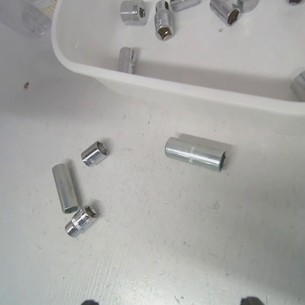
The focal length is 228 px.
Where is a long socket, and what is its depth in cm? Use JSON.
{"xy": [195, 153], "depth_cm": 17.7}
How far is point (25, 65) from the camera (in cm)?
30.3
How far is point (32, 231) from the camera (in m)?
0.25
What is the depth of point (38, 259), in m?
0.24
